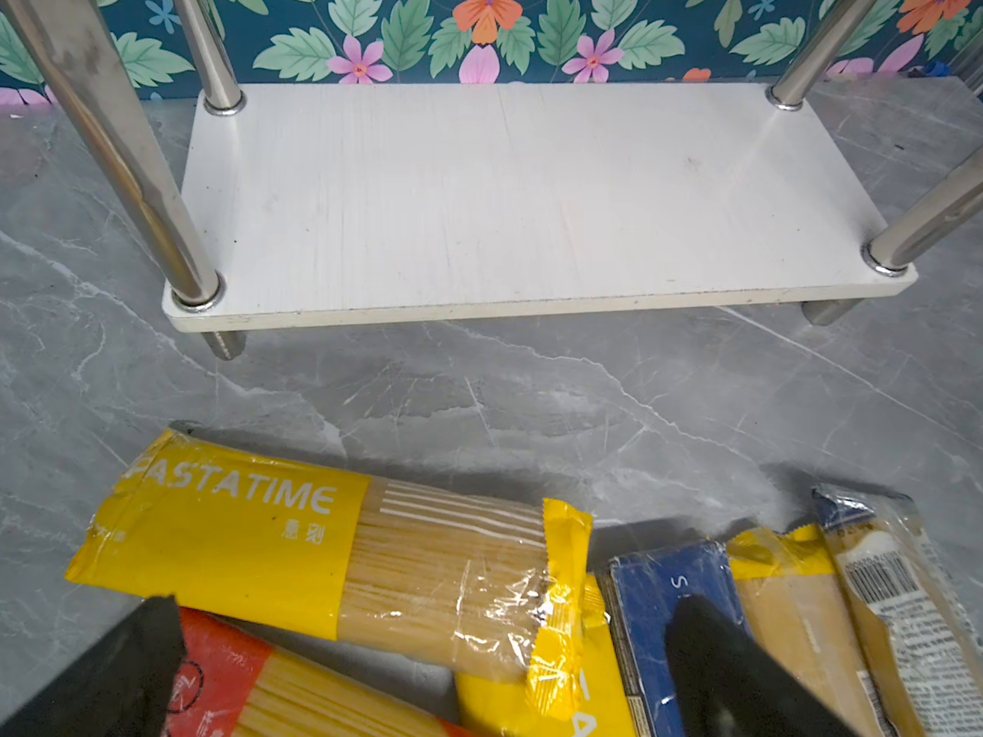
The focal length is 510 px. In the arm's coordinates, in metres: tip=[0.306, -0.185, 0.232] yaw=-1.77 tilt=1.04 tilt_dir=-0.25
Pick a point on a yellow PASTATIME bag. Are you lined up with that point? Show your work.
Yellow PASTATIME bag: at (282, 544)
Going straight down, the gripper lands at: (394, 669)
Gap right in the picture: about -0.060 m
Gap up in the picture: about 0.051 m
Picture right, in the arm's axes = (cos(yaw), sin(yaw)) = (cos(-1.77), sin(-1.77)) = (-0.198, -0.980)
Picture up, in the arm's axes = (-sin(yaw), cos(yaw)) = (0.980, -0.198)
Move = gap right * picture right + gap up * picture up = -0.060 * (-0.198, -0.980) + 0.051 * (0.980, -0.198) = (0.062, 0.049) m
New position = tip + move = (0.306, -0.185) + (0.062, 0.049) = (0.368, -0.136) m
Length of the move = sqrt(0.062^2 + 0.049^2) = 0.079 m
Lined up (within 0.02 m)? 0.079 >= 0.02, so no
